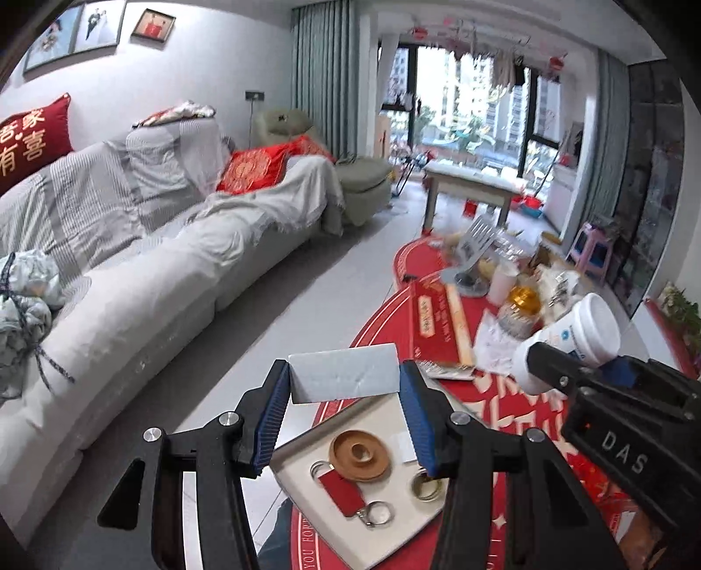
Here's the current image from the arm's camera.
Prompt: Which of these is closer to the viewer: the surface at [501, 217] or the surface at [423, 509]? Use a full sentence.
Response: Comparing the surface at [501, 217] and the surface at [423, 509], the smaller distance from the camera belongs to the surface at [423, 509].

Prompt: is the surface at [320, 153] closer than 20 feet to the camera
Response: yes

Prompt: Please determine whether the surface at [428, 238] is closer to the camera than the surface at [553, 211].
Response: yes

